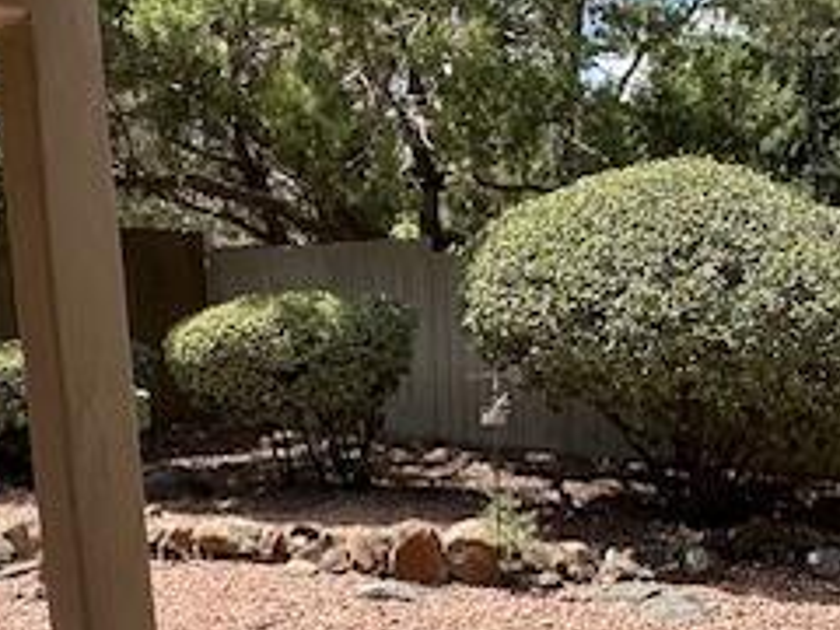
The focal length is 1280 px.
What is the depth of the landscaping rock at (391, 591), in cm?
551.6
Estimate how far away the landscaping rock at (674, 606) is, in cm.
519.9
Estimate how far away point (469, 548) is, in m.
5.71
